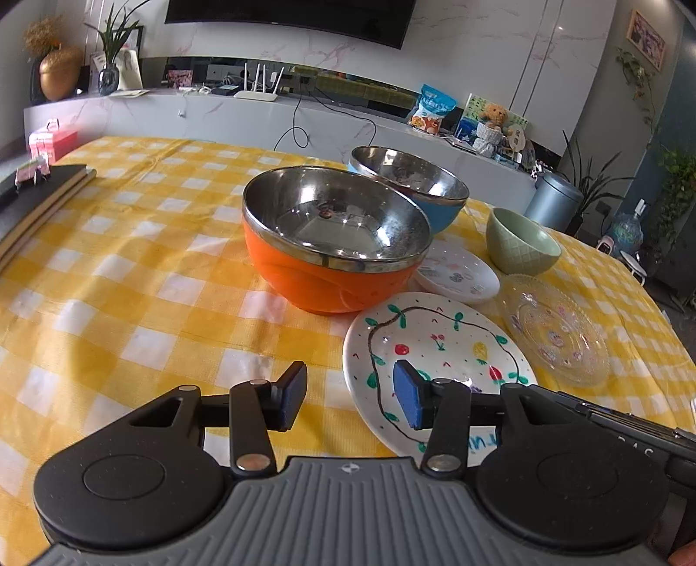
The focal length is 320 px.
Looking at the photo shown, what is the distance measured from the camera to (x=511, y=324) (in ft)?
0.826

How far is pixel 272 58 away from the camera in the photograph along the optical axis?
1.257 m

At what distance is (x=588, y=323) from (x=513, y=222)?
152 mm

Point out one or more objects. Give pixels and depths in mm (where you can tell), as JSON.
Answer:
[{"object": "tabletop", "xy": [131, 279], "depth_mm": 194}, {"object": "painted plate", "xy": [435, 344], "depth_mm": 216}, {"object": "dark book", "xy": [31, 196]}, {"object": "orange bowl", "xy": [331, 244]}]

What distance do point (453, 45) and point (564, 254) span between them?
1.372m

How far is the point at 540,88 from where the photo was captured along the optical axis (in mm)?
1286

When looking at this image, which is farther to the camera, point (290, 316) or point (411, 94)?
point (411, 94)

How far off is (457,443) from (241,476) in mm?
48

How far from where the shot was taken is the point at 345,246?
0.223 m

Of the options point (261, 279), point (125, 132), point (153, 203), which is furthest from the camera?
point (125, 132)

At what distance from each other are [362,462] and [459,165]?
5.117ft

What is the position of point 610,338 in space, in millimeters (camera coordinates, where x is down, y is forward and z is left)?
(58, 300, -322)

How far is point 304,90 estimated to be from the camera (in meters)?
1.356

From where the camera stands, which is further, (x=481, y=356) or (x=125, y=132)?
(x=125, y=132)

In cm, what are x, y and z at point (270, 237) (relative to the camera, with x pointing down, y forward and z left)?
(-2.7, 15.8, 3.9)

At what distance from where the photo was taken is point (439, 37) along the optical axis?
3.851 ft

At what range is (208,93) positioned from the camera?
46.58 inches

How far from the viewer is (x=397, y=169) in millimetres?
330
